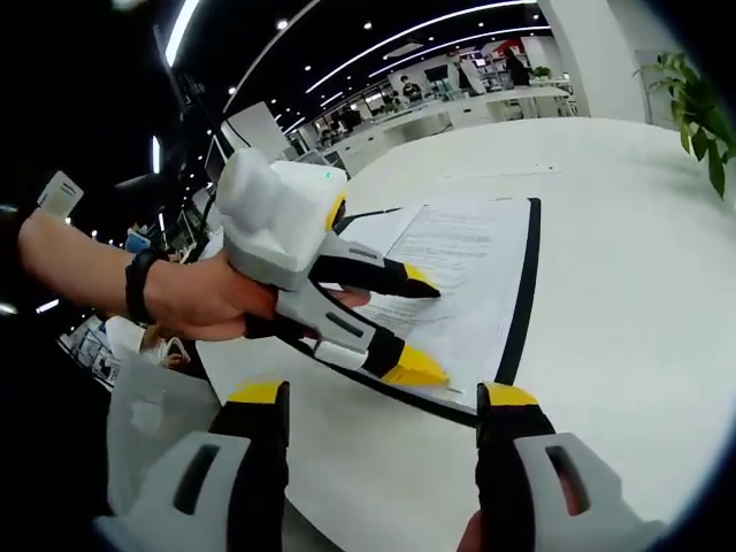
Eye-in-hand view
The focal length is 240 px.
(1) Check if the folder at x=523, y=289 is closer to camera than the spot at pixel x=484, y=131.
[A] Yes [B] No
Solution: A
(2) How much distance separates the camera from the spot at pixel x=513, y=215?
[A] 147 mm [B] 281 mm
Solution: B
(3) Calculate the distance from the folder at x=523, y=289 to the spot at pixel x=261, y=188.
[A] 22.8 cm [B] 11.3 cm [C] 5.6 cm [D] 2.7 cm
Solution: A
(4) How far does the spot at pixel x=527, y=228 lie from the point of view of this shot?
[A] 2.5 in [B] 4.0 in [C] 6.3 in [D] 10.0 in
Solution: D
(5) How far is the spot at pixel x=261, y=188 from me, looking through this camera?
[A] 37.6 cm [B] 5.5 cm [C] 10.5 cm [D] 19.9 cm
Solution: C
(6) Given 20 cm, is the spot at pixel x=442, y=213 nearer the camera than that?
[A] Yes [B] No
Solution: B
